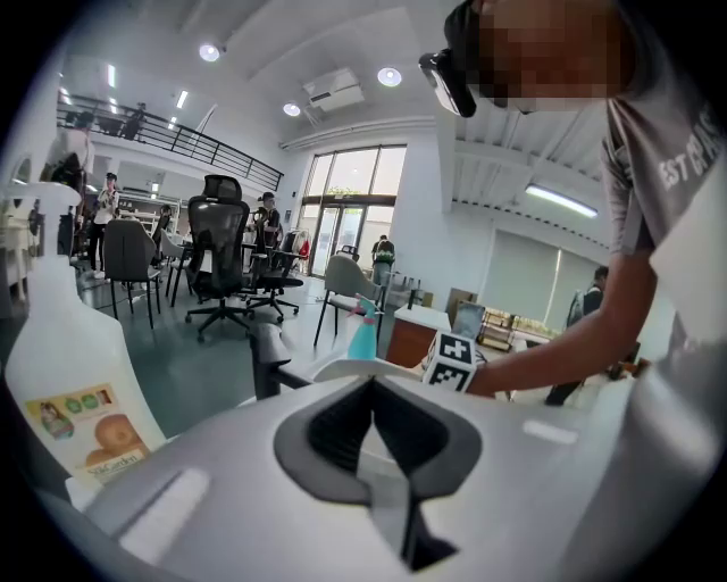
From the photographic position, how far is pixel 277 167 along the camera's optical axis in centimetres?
503.9

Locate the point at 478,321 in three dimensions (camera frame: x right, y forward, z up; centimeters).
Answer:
(213.9, 294.2, -59.9)

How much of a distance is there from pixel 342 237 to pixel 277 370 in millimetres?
4976

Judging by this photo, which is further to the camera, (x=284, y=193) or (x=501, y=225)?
(x=284, y=193)

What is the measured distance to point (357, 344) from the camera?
0.455 meters

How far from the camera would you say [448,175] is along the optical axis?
214.3 centimetres

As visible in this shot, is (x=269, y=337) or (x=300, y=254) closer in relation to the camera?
(x=269, y=337)

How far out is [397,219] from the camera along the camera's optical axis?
156.18 inches

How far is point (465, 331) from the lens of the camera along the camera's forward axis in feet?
9.962

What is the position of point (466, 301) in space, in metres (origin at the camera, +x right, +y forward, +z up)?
(1.959, 3.132, -0.233)

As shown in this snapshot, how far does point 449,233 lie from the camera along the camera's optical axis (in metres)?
3.556

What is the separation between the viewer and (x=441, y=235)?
3.623 meters

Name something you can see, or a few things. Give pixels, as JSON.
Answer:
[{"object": "polished floor", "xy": [193, 376]}]

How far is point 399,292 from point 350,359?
121.27 inches

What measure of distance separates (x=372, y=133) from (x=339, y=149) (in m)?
1.287

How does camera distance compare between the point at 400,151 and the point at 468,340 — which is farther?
the point at 400,151

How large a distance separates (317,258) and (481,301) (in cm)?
466.6

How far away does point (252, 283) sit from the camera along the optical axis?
1311 millimetres
